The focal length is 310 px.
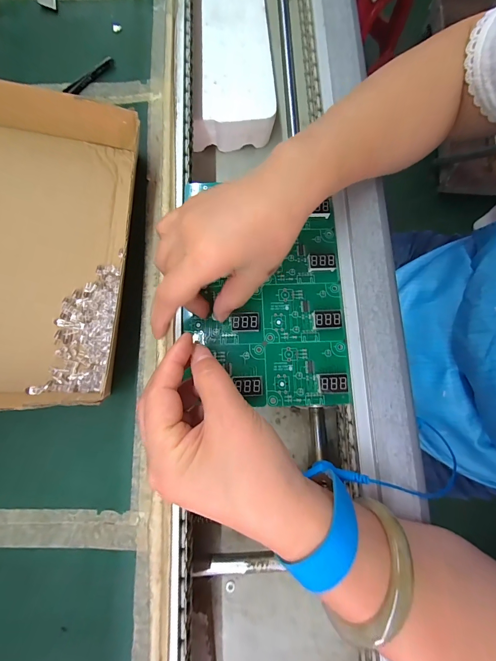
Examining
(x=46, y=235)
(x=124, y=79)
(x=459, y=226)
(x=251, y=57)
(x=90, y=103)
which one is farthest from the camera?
(x=459, y=226)

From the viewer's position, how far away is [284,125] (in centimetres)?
41.3

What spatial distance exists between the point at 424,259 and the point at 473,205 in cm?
91.6

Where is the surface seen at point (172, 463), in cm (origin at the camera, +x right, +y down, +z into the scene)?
(-3.9, 6.6, 17.4)

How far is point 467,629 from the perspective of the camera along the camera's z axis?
19.4 cm

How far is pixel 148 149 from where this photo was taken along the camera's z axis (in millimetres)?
274

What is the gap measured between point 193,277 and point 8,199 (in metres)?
0.189

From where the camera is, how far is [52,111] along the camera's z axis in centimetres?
23.4

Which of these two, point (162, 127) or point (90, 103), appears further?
point (162, 127)

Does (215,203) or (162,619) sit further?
(162,619)

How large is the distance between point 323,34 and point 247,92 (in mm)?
102

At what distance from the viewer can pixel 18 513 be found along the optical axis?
0.251 meters

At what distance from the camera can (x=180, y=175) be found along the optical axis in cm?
28.2

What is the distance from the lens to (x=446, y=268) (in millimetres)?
369

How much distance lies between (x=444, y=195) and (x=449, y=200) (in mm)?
33

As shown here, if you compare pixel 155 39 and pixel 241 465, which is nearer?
pixel 241 465

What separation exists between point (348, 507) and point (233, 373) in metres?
0.121

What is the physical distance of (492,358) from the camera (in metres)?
0.231

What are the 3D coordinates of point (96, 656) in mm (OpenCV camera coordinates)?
(-101, 211, 237)

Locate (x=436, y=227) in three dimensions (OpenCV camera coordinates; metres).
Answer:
(0.705, -0.399, 1.139)

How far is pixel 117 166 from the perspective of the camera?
0.877 ft

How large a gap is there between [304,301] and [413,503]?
17.2cm

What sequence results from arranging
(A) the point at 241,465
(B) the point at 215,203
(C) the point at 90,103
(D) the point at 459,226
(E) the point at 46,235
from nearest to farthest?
(A) the point at 241,465 → (B) the point at 215,203 → (C) the point at 90,103 → (E) the point at 46,235 → (D) the point at 459,226
